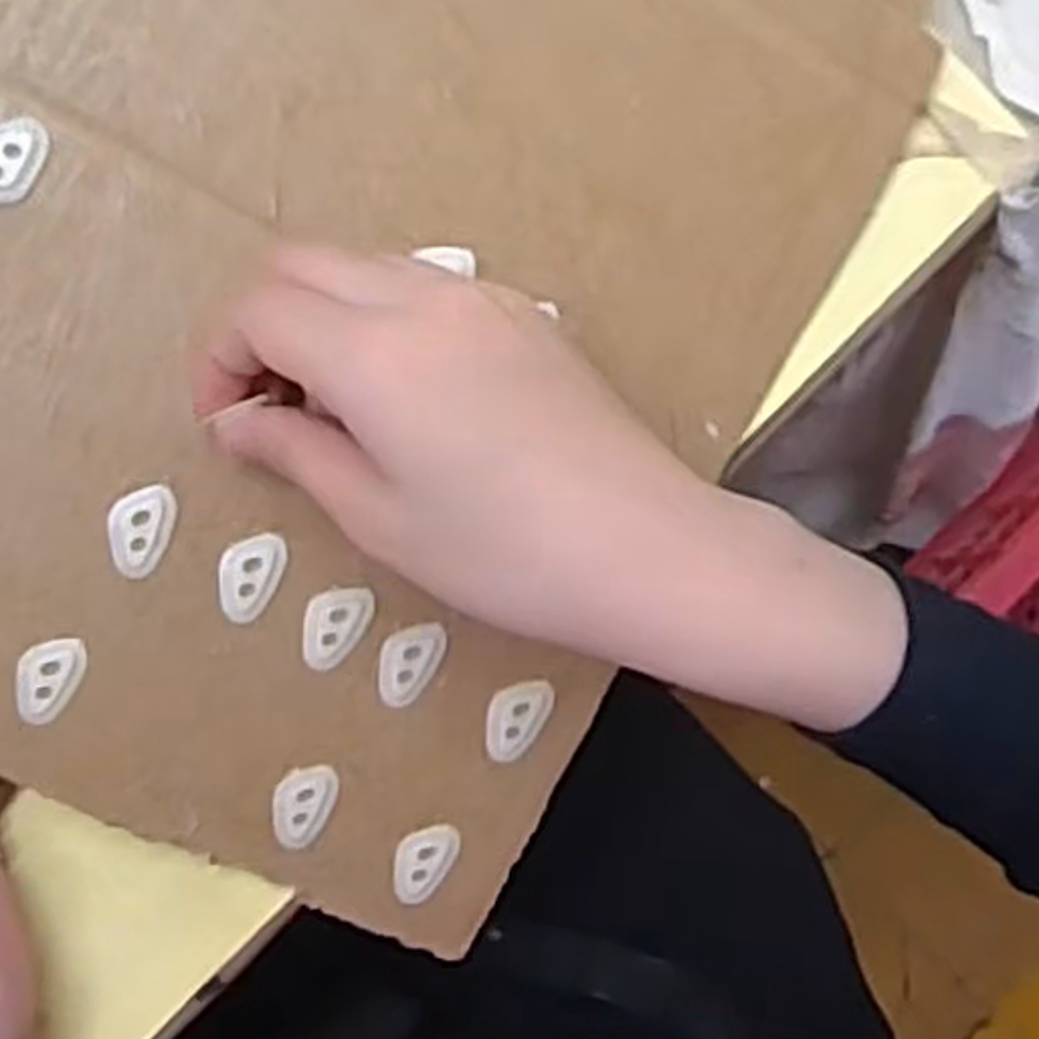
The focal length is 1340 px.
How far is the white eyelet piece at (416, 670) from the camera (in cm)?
38.2
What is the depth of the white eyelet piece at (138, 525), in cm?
36.2
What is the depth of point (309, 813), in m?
0.382
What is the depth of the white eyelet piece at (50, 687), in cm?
36.5
